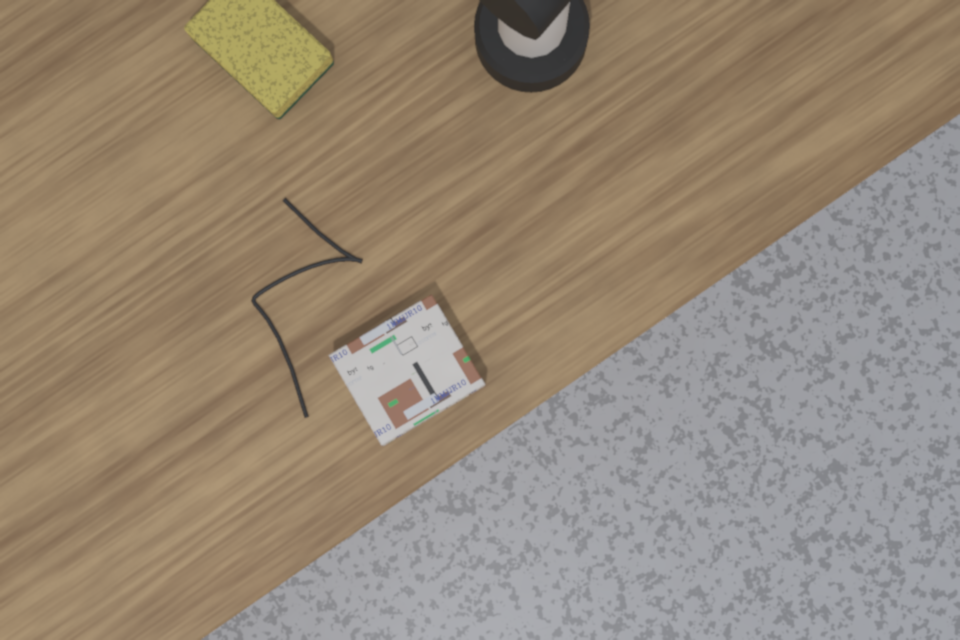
The distance separating the sponge at (261, 50) and the box at (407, 370) is roughly 25 centimetres.
The camera is separated from the sponge at (261, 50) by 95 centimetres.
The direct distance between point (413, 375) and point (952, 147) works out to 105 centimetres.
The range from the camera to the box at (407, 370) is 92 centimetres.
